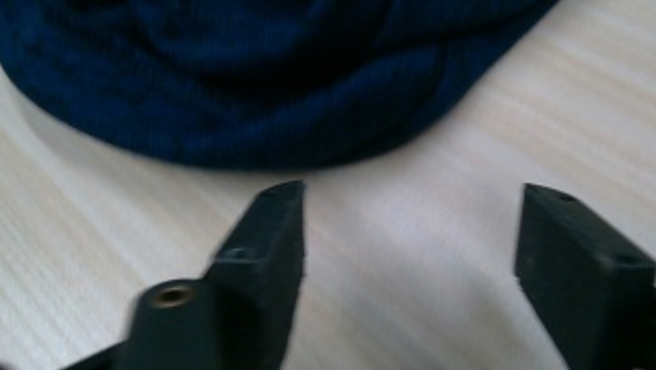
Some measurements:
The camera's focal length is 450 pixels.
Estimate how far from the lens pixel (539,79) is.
15.3 centimeters, roughly.
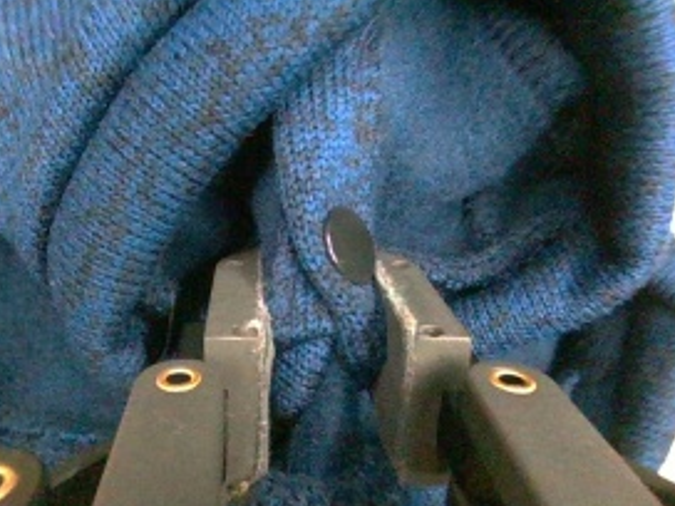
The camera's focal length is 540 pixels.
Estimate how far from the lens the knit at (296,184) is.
8.6 centimeters, roughly.
